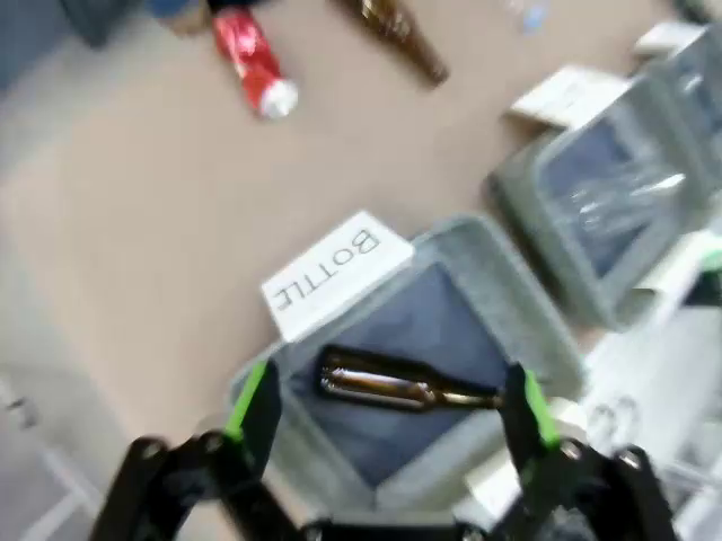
(1) Tell me the distance from the viewpoint to the spot at pixel (90,201). I need it in cm.
Solution: It's 38.3 cm away.
(2) What depth does the camera see the spot at pixel (674,428) at (cm)?
Solution: The camera is 64.4 cm from the spot at pixel (674,428).
(3) depth of the spot at pixel (668,404)
I need it in cm.
Solution: I'd estimate 64.1 cm.
(4) Range to the spot at pixel (590,502) (cm)?
Solution: That's 8.1 cm.
